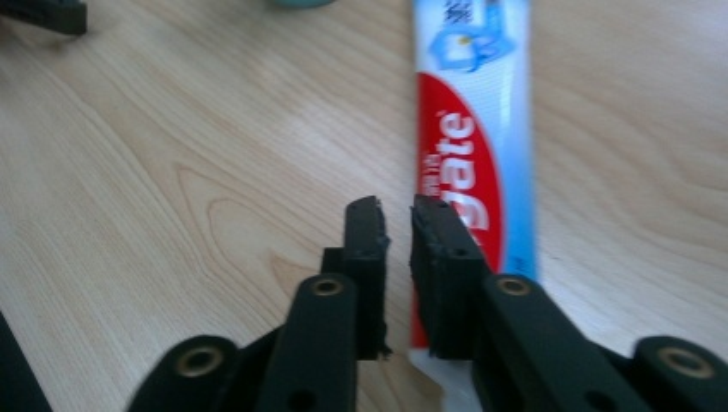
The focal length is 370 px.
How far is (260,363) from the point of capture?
2.45 inches

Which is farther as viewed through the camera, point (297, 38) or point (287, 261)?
point (297, 38)

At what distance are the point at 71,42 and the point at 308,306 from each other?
0.270 metres

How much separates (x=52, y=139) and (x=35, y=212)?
0.142ft

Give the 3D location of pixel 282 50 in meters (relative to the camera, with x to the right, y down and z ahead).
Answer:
(-0.043, -0.082, 0.197)

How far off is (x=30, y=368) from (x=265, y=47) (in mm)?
181

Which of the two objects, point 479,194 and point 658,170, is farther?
point 658,170

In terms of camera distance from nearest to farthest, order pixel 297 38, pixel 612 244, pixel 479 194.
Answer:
pixel 479 194
pixel 612 244
pixel 297 38

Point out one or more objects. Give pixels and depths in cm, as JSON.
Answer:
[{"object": "tube", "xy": [474, 129], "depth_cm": 13.7}]

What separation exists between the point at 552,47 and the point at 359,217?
13.6 cm

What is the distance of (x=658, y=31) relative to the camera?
0.527ft

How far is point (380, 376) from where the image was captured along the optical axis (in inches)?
5.11

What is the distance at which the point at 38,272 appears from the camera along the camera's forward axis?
17.2 cm

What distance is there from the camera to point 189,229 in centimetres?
16.6

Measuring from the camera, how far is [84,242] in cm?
17.4

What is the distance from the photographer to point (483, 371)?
0.070 metres

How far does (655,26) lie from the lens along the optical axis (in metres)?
0.162

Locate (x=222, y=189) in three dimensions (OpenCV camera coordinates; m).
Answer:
(-0.065, -0.007, 0.171)
